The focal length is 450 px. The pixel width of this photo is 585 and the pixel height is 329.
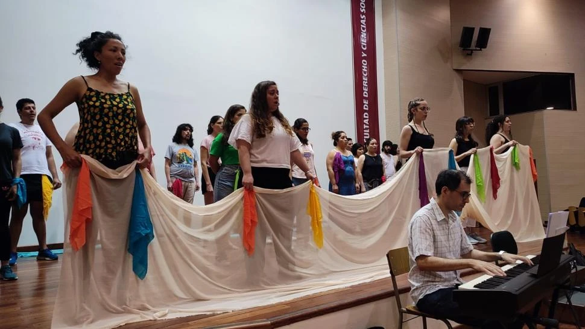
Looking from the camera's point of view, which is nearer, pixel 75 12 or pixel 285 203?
pixel 285 203

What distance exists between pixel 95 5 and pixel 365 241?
431 cm

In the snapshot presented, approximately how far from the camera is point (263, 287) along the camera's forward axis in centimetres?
286

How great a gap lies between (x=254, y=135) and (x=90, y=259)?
1194 millimetres

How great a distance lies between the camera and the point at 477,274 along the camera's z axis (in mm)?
3600

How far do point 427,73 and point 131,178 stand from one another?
7.36 metres

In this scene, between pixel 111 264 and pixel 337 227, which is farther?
pixel 337 227

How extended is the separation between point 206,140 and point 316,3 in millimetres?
3972

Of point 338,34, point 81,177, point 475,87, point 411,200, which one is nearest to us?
point 81,177

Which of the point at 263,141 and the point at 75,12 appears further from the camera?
the point at 75,12

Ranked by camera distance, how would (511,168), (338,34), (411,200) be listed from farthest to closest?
(338,34)
(511,168)
(411,200)

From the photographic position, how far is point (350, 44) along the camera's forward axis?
7820 millimetres

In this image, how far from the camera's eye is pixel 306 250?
3125 mm

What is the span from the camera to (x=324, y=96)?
739cm

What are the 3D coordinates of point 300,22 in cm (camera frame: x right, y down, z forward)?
(12, -229, 723)

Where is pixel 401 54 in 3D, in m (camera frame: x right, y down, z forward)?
(1.99, -2.00, 8.20)

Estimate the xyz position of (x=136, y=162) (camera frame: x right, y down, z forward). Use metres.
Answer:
(-0.85, -0.01, 2.45)

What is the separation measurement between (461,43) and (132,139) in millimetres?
8165

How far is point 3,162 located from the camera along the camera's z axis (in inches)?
132

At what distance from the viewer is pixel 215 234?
2.74 m

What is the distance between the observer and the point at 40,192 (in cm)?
404

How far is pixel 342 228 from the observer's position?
339 centimetres

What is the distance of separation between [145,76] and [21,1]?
4.98ft
